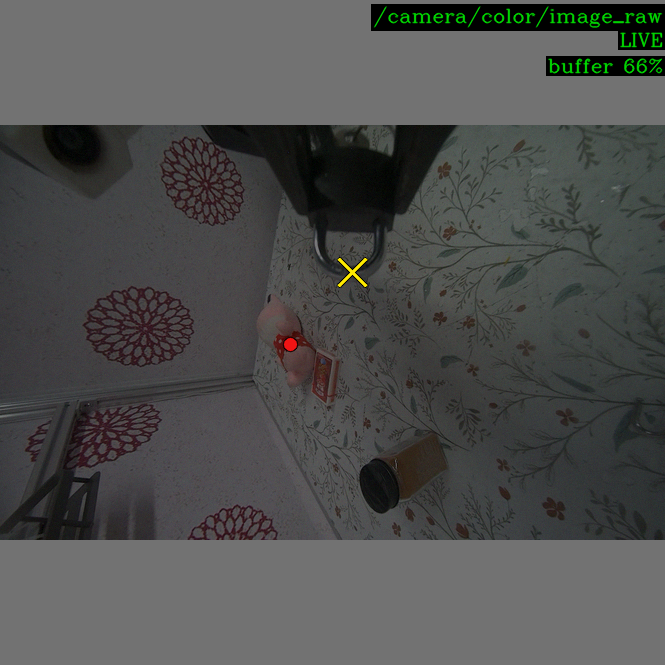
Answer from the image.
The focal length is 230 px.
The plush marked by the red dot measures 69 millimetres across.
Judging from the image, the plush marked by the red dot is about 172 millimetres long.
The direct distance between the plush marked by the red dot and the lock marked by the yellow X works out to 402 millimetres.
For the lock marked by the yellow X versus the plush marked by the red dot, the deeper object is the plush.
